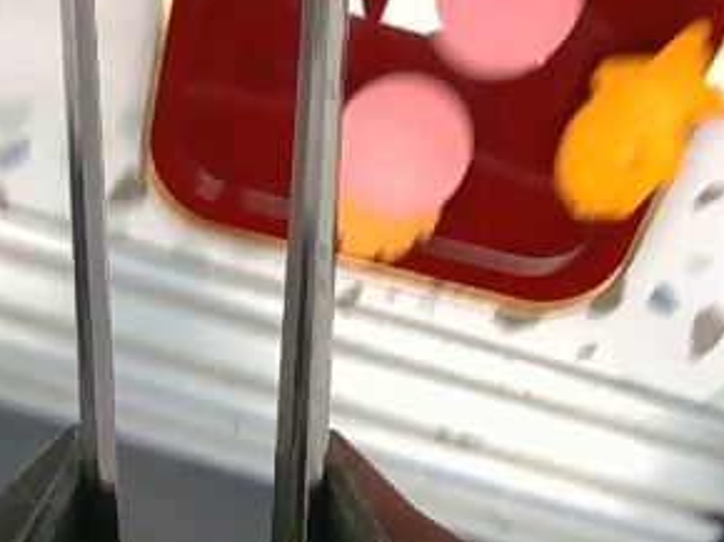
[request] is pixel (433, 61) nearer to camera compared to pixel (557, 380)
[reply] yes
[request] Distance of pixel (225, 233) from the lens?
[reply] ~0.351 meters
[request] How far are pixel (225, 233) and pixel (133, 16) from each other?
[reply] ~0.081 meters
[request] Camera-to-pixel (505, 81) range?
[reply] ~0.330 meters
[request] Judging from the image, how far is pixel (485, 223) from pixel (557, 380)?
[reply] ~0.076 meters
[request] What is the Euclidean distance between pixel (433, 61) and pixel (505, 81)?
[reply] ~0.024 meters
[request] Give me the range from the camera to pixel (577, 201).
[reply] ~0.332 meters
